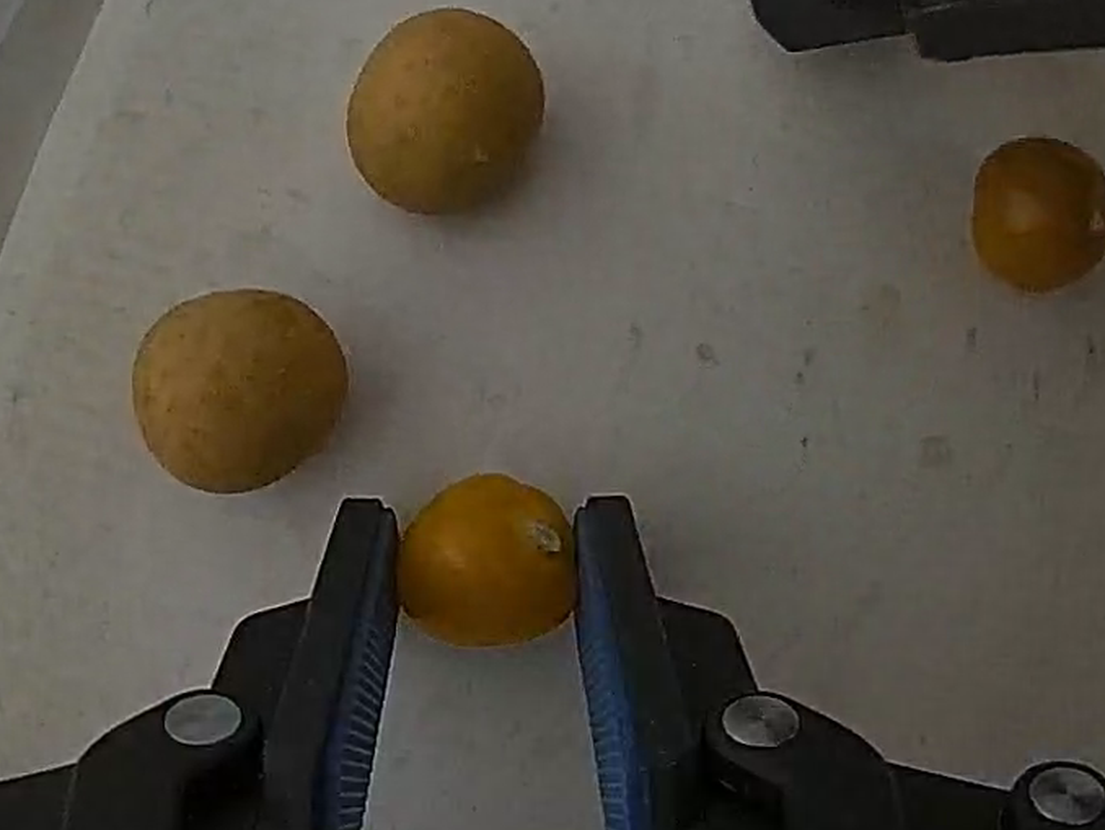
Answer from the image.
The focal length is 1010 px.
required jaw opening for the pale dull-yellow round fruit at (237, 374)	2.7 centimetres.
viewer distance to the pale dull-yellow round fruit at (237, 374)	11.6 centimetres.
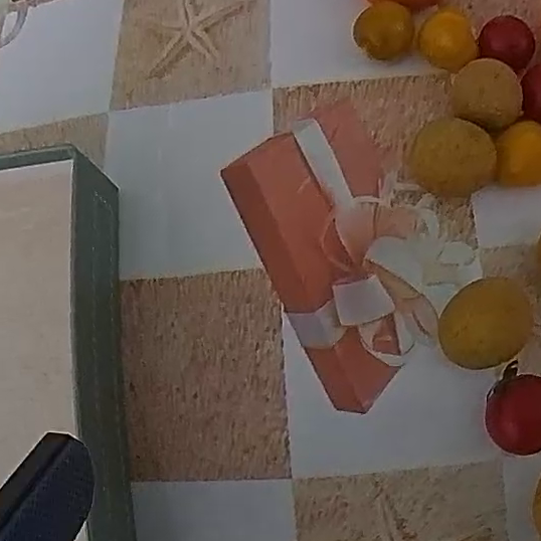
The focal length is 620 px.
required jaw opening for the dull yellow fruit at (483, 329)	2.7 centimetres.
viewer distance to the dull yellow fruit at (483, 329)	16.7 centimetres.
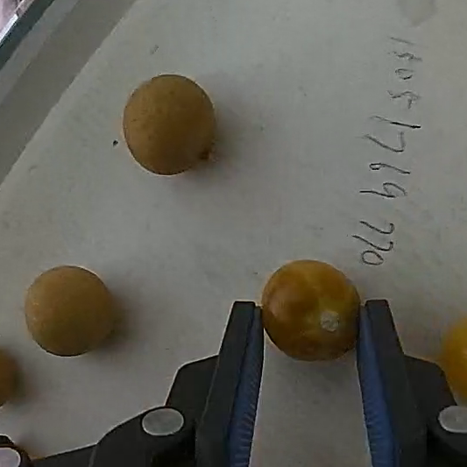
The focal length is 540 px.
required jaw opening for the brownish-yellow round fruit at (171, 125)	2.5 centimetres.
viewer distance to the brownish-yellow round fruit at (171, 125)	13.3 centimetres.
